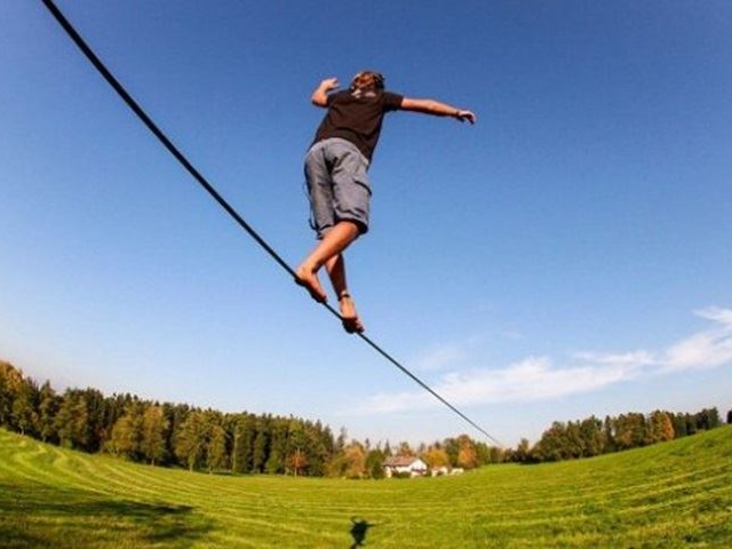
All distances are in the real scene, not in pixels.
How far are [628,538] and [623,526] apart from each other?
200cm

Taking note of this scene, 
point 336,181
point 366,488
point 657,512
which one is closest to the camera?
point 336,181

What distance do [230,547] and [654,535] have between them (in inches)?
415

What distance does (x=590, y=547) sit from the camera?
13309 millimetres

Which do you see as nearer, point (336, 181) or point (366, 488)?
point (336, 181)

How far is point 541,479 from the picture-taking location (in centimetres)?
4570

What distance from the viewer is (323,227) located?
4347 mm

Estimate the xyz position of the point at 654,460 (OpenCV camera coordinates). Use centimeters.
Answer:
(1916, 1227, 3463)

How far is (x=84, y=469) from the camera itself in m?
55.1

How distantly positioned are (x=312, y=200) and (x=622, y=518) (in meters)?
17.3

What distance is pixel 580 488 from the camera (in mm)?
29723

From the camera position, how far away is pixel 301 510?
101 feet

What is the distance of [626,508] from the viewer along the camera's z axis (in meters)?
18.8

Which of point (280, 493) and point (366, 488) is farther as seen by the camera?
point (366, 488)

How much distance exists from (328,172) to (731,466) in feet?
81.8

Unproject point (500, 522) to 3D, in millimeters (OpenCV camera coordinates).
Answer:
(5369, 9837, 21138)

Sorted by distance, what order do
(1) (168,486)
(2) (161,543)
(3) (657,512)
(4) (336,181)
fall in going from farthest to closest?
(1) (168,486) → (3) (657,512) → (2) (161,543) → (4) (336,181)

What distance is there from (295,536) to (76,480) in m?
34.4

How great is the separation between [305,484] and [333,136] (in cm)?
7972

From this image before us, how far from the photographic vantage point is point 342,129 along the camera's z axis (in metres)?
4.57

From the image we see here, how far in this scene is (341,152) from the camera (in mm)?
4370

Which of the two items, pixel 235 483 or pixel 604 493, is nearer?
pixel 604 493

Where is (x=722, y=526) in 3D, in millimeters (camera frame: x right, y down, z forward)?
(8537, 6024, 12432)
